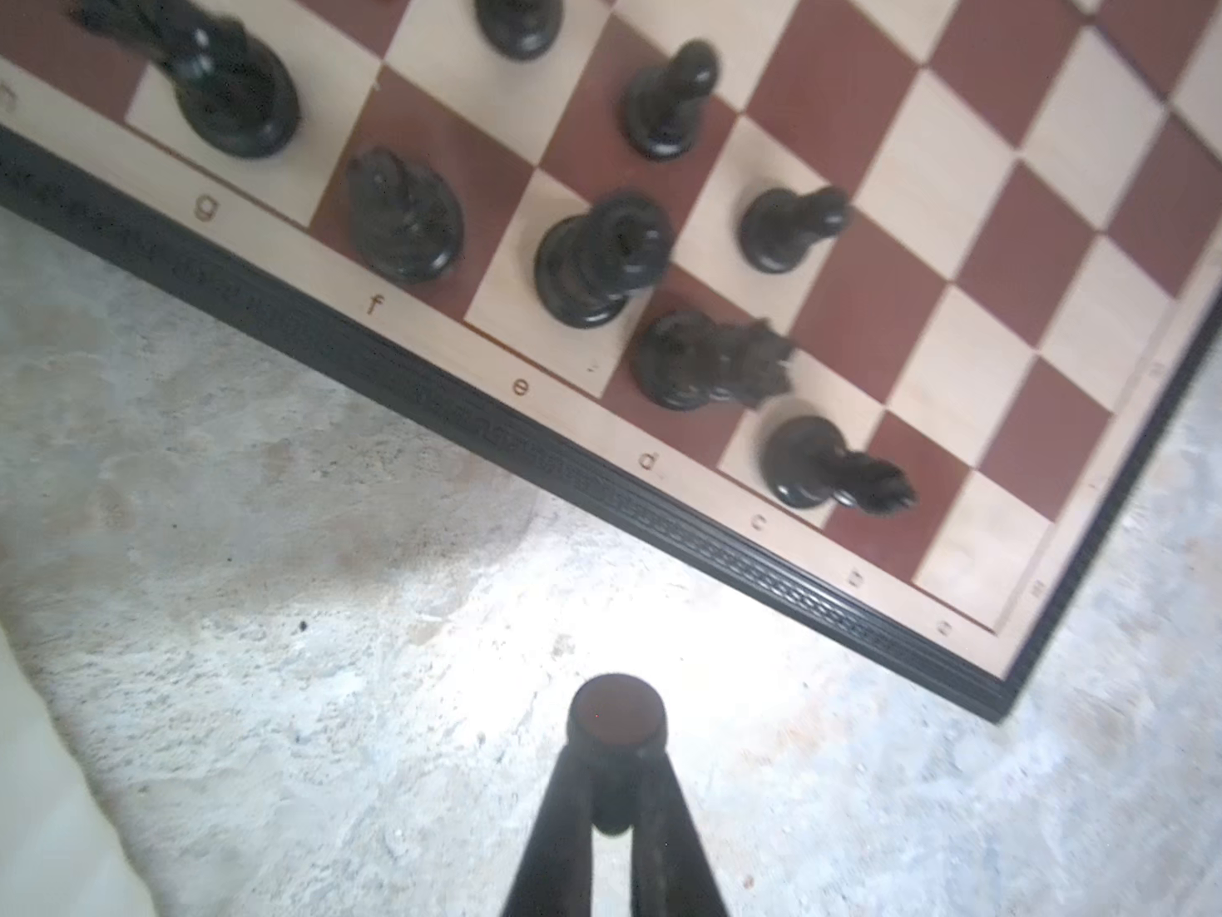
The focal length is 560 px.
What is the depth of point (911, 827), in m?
0.178
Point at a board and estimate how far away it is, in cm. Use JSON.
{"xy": [1058, 93], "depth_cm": 13.0}
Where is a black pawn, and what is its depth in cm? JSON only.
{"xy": [665, 96], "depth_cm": 9.9}
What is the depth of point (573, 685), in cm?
14.5
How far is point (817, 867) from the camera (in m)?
0.172
